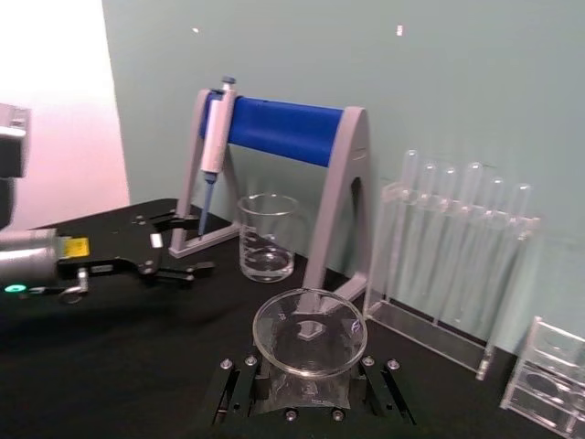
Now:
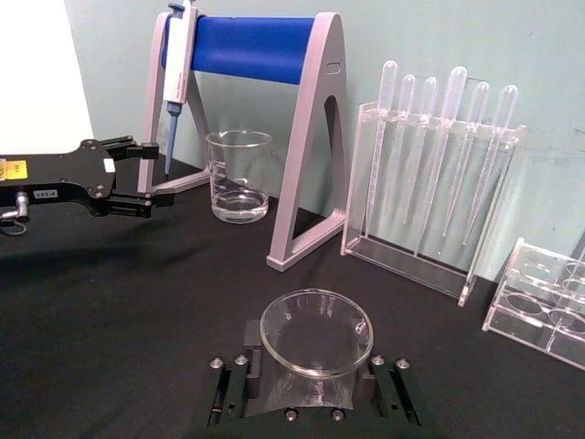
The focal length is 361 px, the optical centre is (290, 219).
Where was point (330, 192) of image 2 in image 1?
[352, 255]
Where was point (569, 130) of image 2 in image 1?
[580, 220]
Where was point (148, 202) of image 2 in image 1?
[190, 277]
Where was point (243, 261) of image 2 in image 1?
hidden
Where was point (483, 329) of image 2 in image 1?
[502, 407]
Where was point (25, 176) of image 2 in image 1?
[86, 253]
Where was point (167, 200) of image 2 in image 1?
[206, 273]
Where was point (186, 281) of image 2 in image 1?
[219, 344]
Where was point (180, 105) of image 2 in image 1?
[216, 174]
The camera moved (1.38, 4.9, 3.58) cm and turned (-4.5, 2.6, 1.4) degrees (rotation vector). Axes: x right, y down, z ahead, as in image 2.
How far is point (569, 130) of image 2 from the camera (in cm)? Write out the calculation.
Same point in image 1: (580, 220)
Lens distortion: small
With the camera's turn undone = (580, 220) rotated by (4.5, -2.6, -1.4) degrees = (555, 185)
Disparity in y = 185 - 130 = 55 px
Pixels from centre = 185 - 219 = -34 px
Depth = (focal length * move down - pixels from centre * move ahead) / disparity = (361 * 4.9 - (-34) * 3.58) / 55 = (1768.9 - (-121.72)) / 55 = 1890.62 / 55 = 34.4 cm
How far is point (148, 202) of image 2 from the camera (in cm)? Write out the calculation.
Same point in image 1: (190, 277)
Lens distortion: small
With the camera's turn undone = (190, 277) rotated by (4.5, -2.6, -1.4) degrees = (174, 251)
Disparity in y = 251 - 202 = 49 px
Pixels from centre = 251 - 219 = 32 px
Depth = (focal length * move down - pixels from centre * move ahead) / disparity = (361 * 4.9 - 32 * 3.58) / 49 = (1768.9 - 114.56) / 49 = 1654.34 / 49 = 33.8 cm
